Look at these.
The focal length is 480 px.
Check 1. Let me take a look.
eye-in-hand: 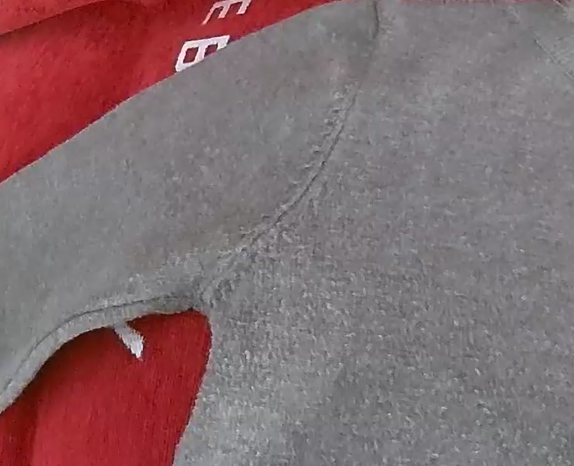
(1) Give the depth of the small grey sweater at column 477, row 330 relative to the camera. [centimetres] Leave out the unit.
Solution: 13.6
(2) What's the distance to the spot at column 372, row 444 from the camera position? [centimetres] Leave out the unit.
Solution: 12.9
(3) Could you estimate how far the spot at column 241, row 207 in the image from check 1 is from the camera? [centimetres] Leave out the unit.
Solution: 16.8
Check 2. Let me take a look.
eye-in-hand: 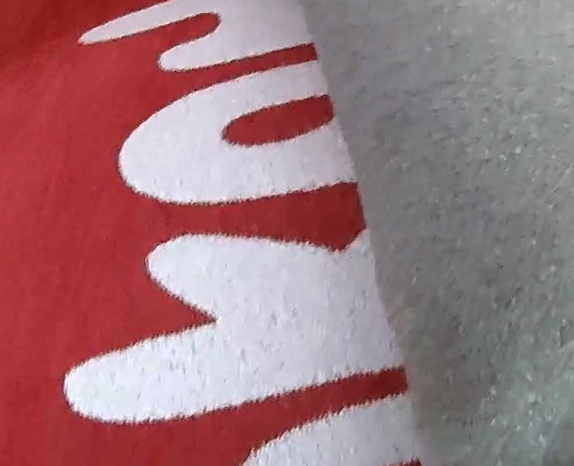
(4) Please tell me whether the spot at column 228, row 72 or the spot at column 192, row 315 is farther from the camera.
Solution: spot at column 228, row 72
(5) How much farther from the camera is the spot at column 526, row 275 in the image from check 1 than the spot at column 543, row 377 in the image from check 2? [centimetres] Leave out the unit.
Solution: 4.0
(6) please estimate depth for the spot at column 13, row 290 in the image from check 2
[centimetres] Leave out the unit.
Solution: 16.2
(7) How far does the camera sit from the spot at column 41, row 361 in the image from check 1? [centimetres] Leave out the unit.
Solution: 17.5
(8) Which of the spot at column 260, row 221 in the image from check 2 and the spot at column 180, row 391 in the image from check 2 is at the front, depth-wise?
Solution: spot at column 180, row 391 in the image from check 2
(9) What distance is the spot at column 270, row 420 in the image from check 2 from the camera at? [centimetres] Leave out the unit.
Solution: 12.7
